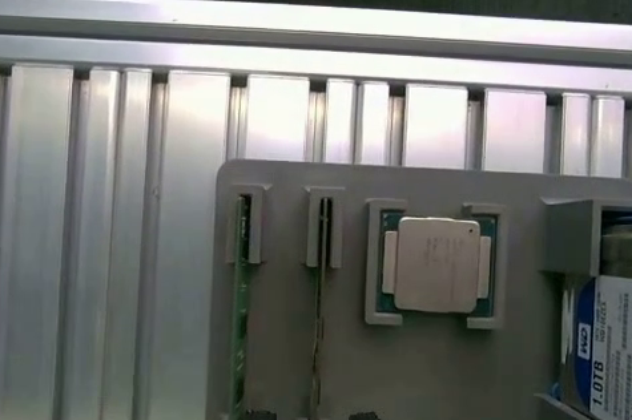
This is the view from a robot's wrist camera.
the square metal-capped processor width - 4 cm
